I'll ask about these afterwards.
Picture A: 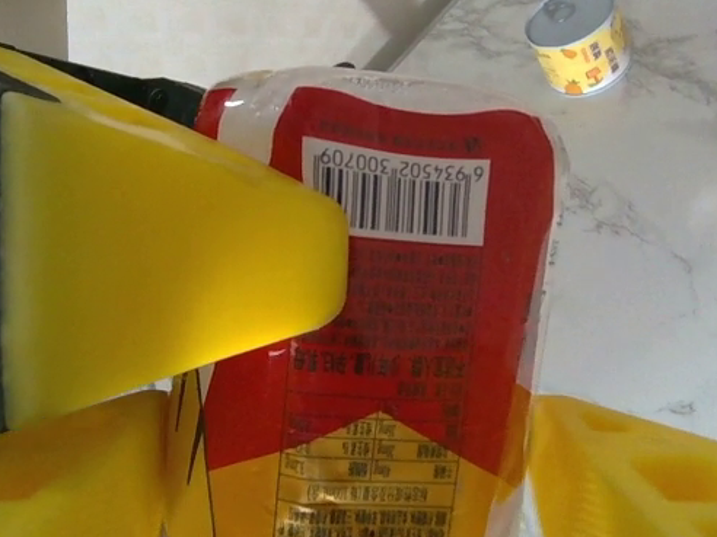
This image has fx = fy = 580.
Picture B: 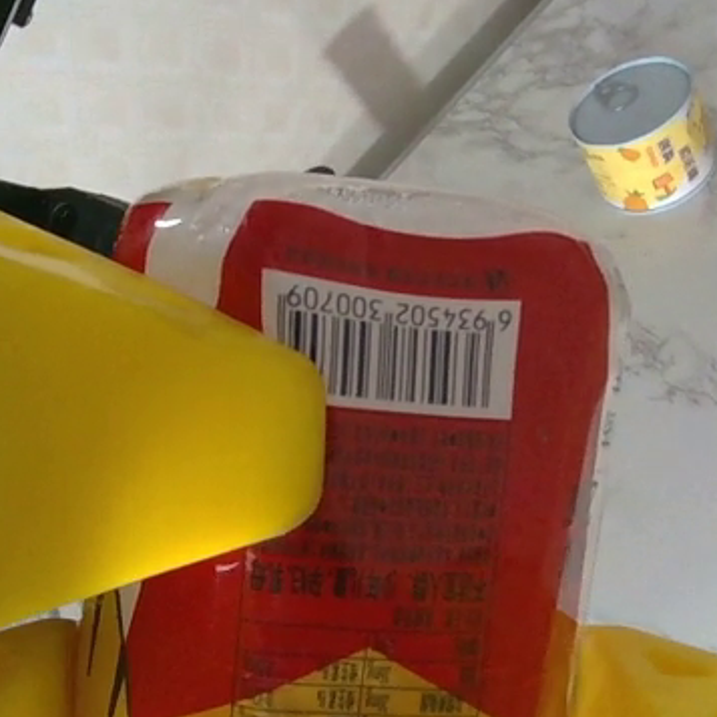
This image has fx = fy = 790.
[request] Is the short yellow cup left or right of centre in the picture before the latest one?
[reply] right
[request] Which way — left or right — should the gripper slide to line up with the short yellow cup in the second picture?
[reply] right
